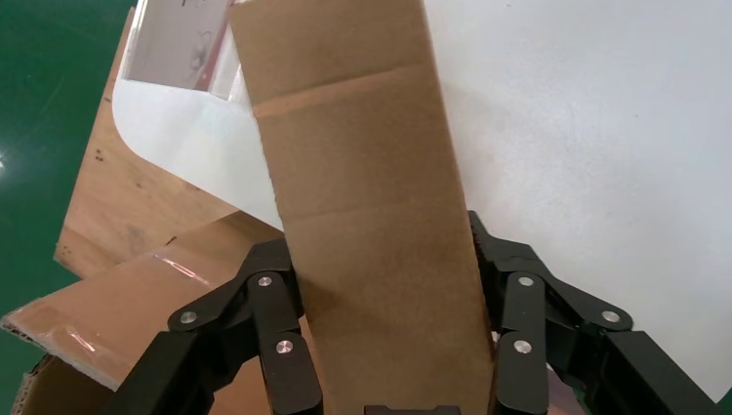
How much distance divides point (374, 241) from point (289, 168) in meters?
0.03

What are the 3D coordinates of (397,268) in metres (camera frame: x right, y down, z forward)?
(0.009, 0.018, 0.127)

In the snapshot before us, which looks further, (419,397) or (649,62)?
(649,62)

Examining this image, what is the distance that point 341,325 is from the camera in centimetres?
13.2

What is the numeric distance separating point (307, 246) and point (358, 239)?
0.051ft

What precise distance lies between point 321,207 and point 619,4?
0.20 metres

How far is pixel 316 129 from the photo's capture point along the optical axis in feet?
0.40

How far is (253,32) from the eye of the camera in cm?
11.8

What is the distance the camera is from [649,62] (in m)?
0.22

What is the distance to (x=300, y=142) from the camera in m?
0.12

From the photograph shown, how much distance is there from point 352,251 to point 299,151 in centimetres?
3.3

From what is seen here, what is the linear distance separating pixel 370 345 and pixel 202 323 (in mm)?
53

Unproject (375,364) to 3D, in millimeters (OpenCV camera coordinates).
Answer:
(3, 50, 133)

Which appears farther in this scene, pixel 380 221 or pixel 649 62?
pixel 649 62

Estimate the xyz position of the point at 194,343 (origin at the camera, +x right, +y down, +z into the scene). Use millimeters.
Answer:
(-40, 32, 98)

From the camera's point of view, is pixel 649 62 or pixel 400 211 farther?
pixel 649 62

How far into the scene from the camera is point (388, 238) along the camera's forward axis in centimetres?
12.5

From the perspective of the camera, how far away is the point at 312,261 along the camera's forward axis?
0.13 m

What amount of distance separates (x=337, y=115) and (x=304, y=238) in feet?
0.12

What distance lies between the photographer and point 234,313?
114 mm

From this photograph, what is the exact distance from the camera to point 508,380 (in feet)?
0.28
